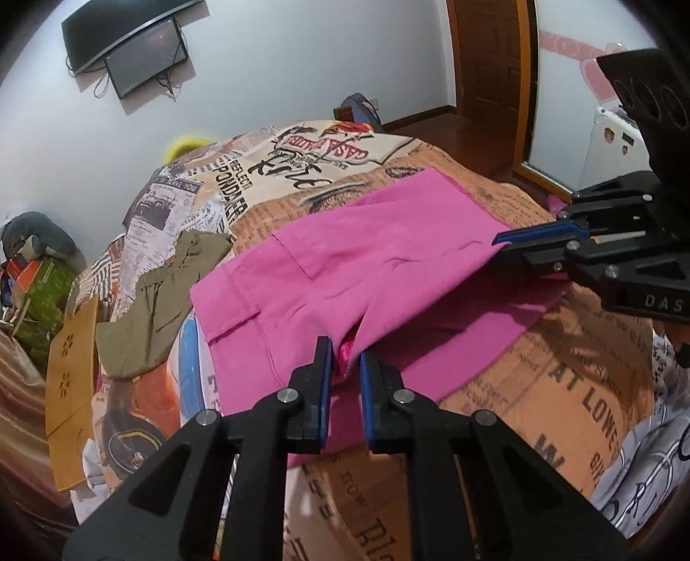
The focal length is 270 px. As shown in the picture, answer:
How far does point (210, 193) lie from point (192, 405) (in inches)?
19.37

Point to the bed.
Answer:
(582, 389)

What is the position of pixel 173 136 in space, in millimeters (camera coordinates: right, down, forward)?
(-919, -753, 1033)

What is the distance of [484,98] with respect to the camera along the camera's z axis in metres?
1.515

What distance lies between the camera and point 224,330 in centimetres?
18.4

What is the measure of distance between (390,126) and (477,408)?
6.756 feet

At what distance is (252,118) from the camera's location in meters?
1.239

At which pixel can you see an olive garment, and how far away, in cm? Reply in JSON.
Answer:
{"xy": [160, 298], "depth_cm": 37.4}

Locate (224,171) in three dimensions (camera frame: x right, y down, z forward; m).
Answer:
(-0.304, -0.265, 0.568)

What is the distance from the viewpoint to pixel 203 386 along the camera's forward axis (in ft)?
0.588

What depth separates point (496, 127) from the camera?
1586 millimetres

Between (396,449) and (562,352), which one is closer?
(396,449)

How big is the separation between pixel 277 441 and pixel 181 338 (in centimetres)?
25.1

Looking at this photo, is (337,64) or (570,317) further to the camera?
(337,64)

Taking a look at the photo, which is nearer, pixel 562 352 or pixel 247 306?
pixel 562 352

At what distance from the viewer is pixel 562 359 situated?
4.60 inches

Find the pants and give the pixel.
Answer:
[345, 268]

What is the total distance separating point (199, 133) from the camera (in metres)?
1.115

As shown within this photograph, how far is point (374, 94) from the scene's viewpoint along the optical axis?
1522mm

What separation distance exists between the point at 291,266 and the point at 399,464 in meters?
0.164
